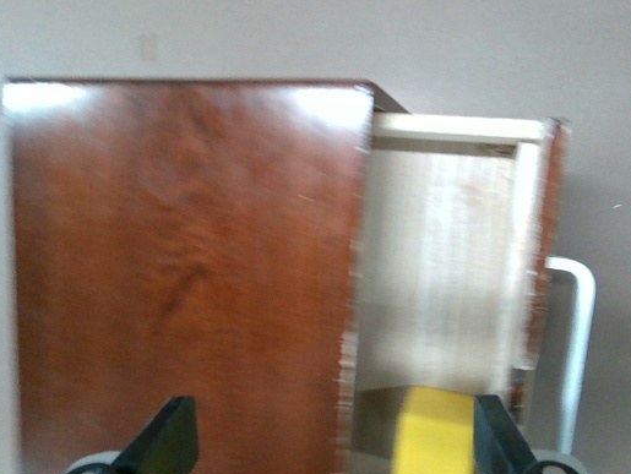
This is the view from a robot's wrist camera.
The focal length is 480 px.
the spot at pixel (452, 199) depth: 32.0 cm
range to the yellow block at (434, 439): 29.7 cm
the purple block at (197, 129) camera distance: Can't see any purple block
